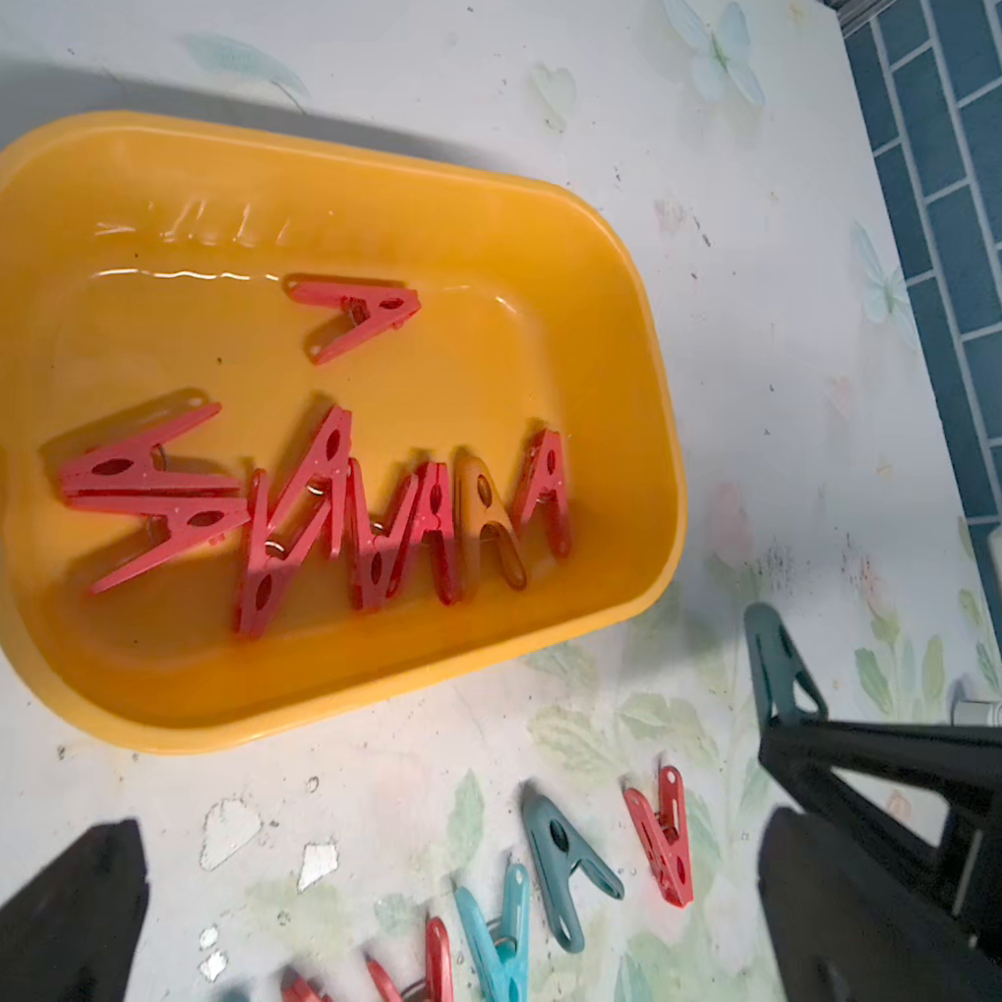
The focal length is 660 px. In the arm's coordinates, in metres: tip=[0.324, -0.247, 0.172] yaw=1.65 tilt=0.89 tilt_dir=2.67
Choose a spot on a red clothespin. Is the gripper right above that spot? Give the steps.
Red clothespin: pixel (665, 832)
Going straight down, the gripper lands at: (258, 739)
Gap right in the picture ≈ 0.222 m
Gap up in the picture ≈ -0.065 m
Picture right, in the arm's axes = (cos(yaw), sin(yaw)) = (cos(1.65), sin(1.65)) = (-0.079, 0.997)
Picture up, in the arm's axes = (-sin(yaw), cos(yaw)) = (-0.997, -0.079)
Move = gap right × picture right + gap up × picture up = 0.222 × (-0.079, 0.997) + (-0.065) × (-0.997, -0.079) = (0.047, 0.226) m
Goal = tip + move = (0.324, -0.247) + (0.047, 0.226) = (0.371, -0.021) m
Distance to move = √(0.047² + 0.226²) = 0.231 m
Lined up (within 0.02 m)? 0.231 ≥ 0.02, so no
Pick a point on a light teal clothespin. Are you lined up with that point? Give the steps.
Light teal clothespin: pixel (501, 959)
Going straight down, the gripper lands at: (258, 739)
Gap right in the picture ≈ 0.123 m
Gap up in the picture ≈ -0.094 m
Picture right, in the arm's axes = (cos(yaw), sin(yaw)) = (cos(1.65), sin(1.65)) = (-0.079, 0.997)
Picture up, in the arm's axes = (-sin(yaw), cos(yaw)) = (-0.997, -0.079)
Move = gap right × picture right + gap up × picture up = 0.123 × (-0.079, 0.997) + (-0.094) × (-0.997, -0.079) = (0.084, 0.130) m
Goal = tip + move = (0.324, -0.247) + (0.084, 0.130) = (0.408, -0.117) m
Distance to move = √(0.084² + 0.130²) = 0.155 m
Lined up (within 0.02 m)? 0.155 ≥ 0.02, so no
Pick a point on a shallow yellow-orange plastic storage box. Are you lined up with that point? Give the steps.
Shallow yellow-orange plastic storage box: pixel (141, 225)
Going straight down, the gripper lands at: (258, 739)
Gap right in the picture ≈ -0.037 m
Gap up in the picture ≈ 0.150 m
Picture right, in the arm's axes = (cos(yaw), sin(yaw)) = (cos(1.65), sin(1.65)) = (-0.079, 0.997)
Picture up, in the arm's axes = (-sin(yaw), cos(yaw)) = (-0.997, -0.079)
Move = gap right × picture right + gap up × picture up = -0.037 × (-0.079, 0.997) + 0.150 × (-0.997, -0.079) = (-0.147, -0.049) m
Goal = tip + move = (0.324, -0.247) + (-0.147, -0.049) = (0.177, -0.296) m
Distance to move = √((-0.147)² + (-0.049)²) = 0.155 m
Lined up (within 0.02 m)? 0.155 ≥ 0.02, so no
